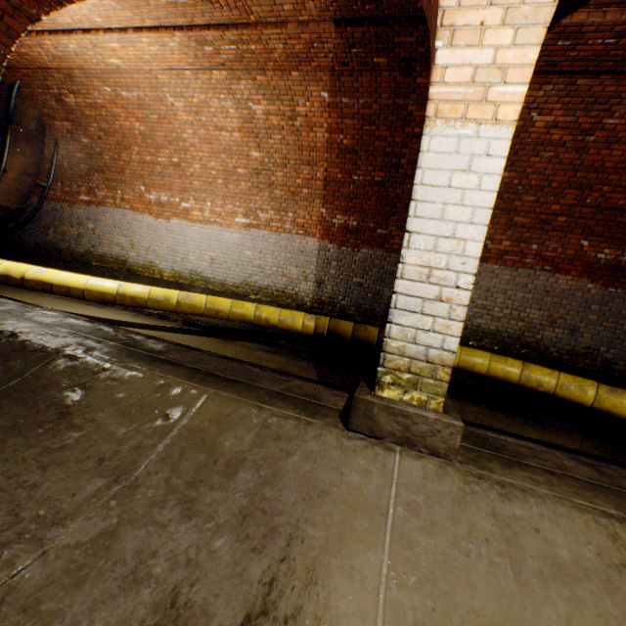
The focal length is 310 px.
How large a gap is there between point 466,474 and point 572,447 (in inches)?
123

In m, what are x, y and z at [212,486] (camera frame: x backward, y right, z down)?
(-1.55, -0.50, 0.86)

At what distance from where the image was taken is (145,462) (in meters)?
1.65

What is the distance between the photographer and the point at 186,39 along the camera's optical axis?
4.96m

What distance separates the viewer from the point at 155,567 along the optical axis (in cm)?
119

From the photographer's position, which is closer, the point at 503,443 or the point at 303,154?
the point at 503,443

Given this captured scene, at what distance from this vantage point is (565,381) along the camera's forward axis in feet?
15.7

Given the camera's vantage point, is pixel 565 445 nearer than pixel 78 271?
Yes

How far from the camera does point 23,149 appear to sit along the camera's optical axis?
8.00m

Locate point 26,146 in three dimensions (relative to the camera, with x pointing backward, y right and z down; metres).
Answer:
(-8.02, -7.33, -4.27)

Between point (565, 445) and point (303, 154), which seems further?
point (303, 154)

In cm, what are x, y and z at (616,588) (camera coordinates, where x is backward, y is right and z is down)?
(-128, 125, 113)

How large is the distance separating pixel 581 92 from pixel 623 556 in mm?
5855

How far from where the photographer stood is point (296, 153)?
6688mm

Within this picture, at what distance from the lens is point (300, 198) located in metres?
7.09

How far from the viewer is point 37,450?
1652 millimetres

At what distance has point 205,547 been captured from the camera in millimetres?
1289

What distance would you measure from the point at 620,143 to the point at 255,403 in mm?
6778

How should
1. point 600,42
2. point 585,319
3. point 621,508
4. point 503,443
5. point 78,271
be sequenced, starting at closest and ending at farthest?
point 621,508 < point 503,443 < point 600,42 < point 585,319 < point 78,271

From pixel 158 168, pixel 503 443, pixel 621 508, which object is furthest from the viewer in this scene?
pixel 158 168

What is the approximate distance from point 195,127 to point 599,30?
6.92 metres

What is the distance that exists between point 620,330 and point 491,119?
6.27 metres

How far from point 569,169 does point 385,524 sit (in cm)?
662
